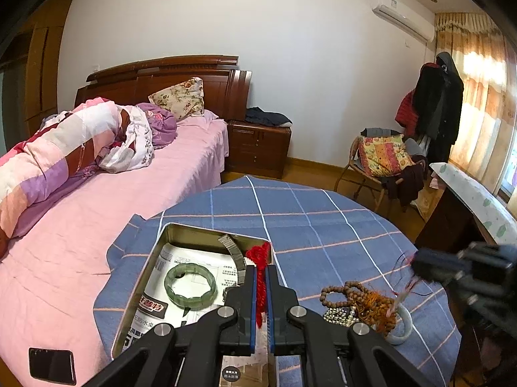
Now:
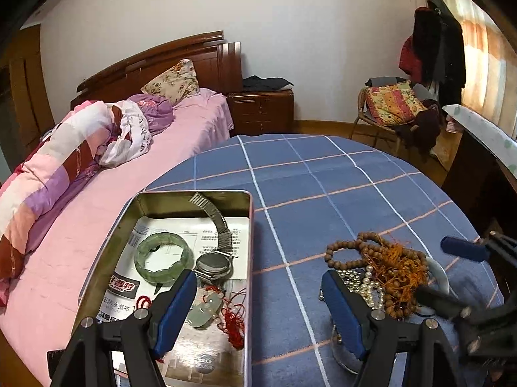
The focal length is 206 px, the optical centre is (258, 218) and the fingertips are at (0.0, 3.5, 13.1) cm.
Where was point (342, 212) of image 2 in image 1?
[334, 263]
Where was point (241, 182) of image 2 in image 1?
[253, 225]
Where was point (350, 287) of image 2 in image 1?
[339, 321]
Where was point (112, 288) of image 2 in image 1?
[142, 307]
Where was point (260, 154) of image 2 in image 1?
[269, 201]
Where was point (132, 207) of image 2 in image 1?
[163, 235]
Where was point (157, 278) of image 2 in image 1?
[189, 304]
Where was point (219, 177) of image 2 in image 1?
[235, 217]
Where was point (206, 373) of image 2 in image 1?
[233, 381]
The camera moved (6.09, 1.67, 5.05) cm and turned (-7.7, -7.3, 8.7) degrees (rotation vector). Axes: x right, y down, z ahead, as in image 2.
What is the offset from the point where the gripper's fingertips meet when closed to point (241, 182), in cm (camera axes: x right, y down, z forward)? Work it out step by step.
Match in image 1: (253, 225)
Lens distortion: small
With the camera's turn undone = (253, 225) rotated by (7.7, 7.3, -8.7) degrees = (278, 196)
Disparity in x = 278 - 241 = 37 px
Pixels from centre = 278 - 258 = 20 px
Depth = (focal length × move right - pixels from centre × move ahead) / disparity = (206 × 6.09 - 20 × 5.05) / 37 = (1254.54 - 101) / 37 = 1153.54 / 37 = 31.2 cm
Right of the camera ≈ -2.5 cm
Down from the camera ≈ -5.6 cm
Offset = (right, down, depth) - fingertips = (-2.5, -5.6, 31.2) - (0.0, 3.5, 13.1) = (-2.5, -9.1, 18.1) cm
Between the fingers? no
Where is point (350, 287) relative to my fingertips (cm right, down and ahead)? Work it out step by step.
Match in image 1: (339, 321)
Lens distortion: too large to triangulate
Depth ≈ 16.8 cm
Right of the camera ≈ 8.5 cm
Down from the camera ≈ 6.4 cm
Offset = (right, down, depth) - fingertips = (8.5, 6.4, 16.8) - (0.0, 3.5, 13.1) = (8.5, 2.9, 3.7) cm
Between the fingers? no
